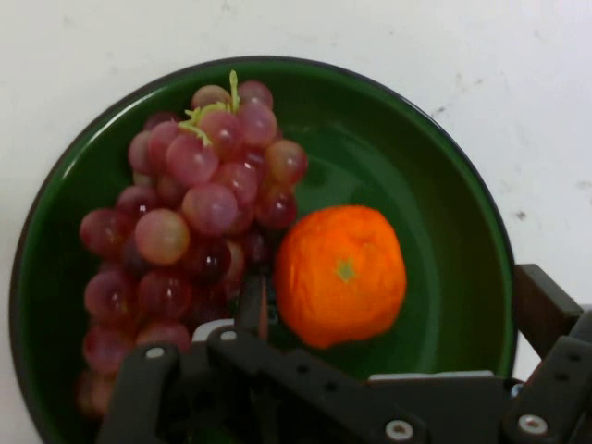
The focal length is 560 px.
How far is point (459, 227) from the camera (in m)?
0.276
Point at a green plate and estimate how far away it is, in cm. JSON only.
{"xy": [381, 156], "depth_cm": 29.1}
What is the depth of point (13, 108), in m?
0.297
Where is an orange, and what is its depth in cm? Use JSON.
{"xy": [339, 277], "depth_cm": 23.0}
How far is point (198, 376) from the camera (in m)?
0.127
